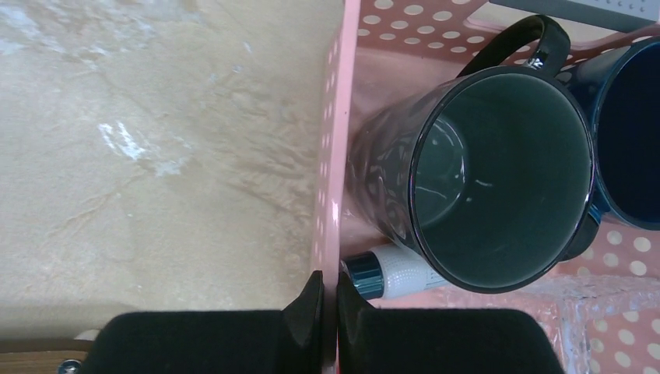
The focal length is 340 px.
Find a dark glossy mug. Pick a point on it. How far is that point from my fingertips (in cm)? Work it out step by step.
Where the fingertips would meet: at (330, 274), depth: about 14.6 cm
Dark glossy mug: at (471, 163), depth: about 19.9 cm
Forward = object depth - fingertip depth = 19.9 - 14.6 = 5.3 cm
Right of the fingertips: about 8.2 cm
Down from the fingertips: about -5.2 cm
Total distance = sqrt(forward^2 + right^2 + down^2) = sqrt(5.3^2 + 8.2^2 + (-5.2)^2) = 11.1 cm
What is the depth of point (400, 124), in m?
0.14
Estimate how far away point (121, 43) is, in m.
0.17
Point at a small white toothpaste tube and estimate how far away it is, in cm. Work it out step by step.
Location: (391, 273)
Edge pixels: (387, 244), (400, 296)
Apparent size = sqrt((400 - 387)^2 + (296 - 244)^2) = 54 px
True size: about 2.9 cm
Distance from the camera = focal length * true size / apparent size = 340 * 2.9 / 54 = 18.3 cm
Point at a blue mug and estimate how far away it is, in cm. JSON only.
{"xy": [619, 113], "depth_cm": 17.8}
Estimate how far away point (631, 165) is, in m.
0.18
